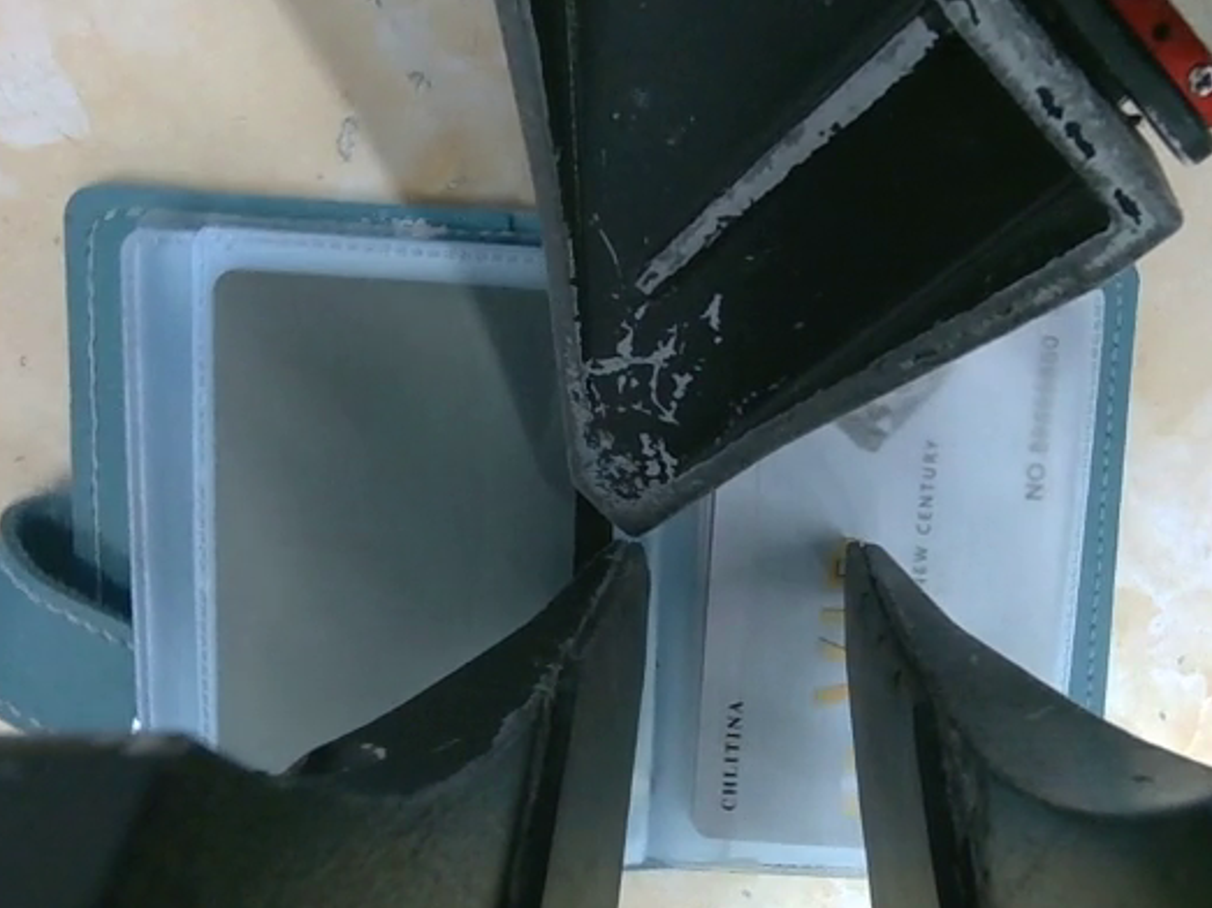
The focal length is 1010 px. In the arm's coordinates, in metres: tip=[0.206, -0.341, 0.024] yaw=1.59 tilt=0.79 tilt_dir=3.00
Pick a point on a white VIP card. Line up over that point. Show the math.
White VIP card: at (946, 476)
Spot straight below the gripper: (737, 565)
Error right in the image ≈ 0.033 m
Error up in the image ≈ 0.012 m
Image right, in the arm's axes = (cos(yaw), sin(yaw)) = (cos(1.59), sin(1.59)) = (-0.019, 1.000)
Image up, in the arm's axes = (-sin(yaw), cos(yaw)) = (-1.000, -0.019)
Move = error right × image right + error up × image up = 0.033 × (-0.019, 1.000) + 0.012 × (-1.000, -0.019) = (-0.013, 0.033) m
Target = tip + move = (0.206, -0.341) + (-0.013, 0.033) = (0.193, -0.308) m
Distance to move = √((-0.013)² + 0.033²) = 0.035 m
Already lined up (within 0.02 m)? 0.035 ≥ 0.02, so no
